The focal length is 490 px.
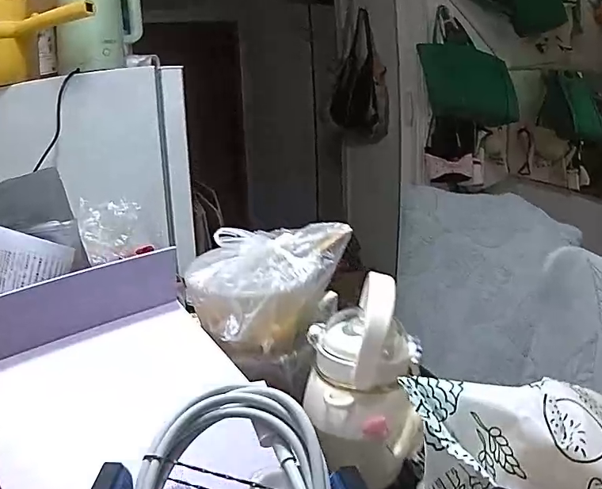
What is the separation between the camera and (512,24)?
2.025 meters

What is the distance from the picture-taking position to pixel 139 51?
11.166 ft

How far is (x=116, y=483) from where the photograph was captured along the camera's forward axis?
3.74 inches

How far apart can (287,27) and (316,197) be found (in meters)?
1.237

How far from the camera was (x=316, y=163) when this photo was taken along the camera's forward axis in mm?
3180

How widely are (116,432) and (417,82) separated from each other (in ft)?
6.184

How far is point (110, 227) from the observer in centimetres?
66.2

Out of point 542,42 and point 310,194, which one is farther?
point 310,194

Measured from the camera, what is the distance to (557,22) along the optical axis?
1954mm

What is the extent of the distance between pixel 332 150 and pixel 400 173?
42.55 inches

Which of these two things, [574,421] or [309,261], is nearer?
[574,421]

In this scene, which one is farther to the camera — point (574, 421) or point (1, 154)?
point (1, 154)

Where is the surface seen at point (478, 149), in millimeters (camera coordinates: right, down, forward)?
(751, -425, 1953)

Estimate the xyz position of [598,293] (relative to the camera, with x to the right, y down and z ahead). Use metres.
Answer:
(0.367, 0.039, 0.517)

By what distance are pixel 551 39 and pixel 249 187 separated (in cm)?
259.6

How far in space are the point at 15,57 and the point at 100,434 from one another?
2.607ft

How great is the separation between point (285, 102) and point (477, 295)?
9.140ft

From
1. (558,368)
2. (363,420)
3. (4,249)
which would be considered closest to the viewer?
(363,420)

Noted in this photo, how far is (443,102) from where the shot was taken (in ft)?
5.934

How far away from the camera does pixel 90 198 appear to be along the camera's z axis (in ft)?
2.944

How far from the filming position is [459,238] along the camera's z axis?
3.047 feet

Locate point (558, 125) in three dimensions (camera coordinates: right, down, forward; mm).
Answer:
(1288, -646, 2148)

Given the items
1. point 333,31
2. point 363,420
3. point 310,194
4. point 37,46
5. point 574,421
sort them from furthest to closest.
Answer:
point 310,194, point 333,31, point 37,46, point 363,420, point 574,421
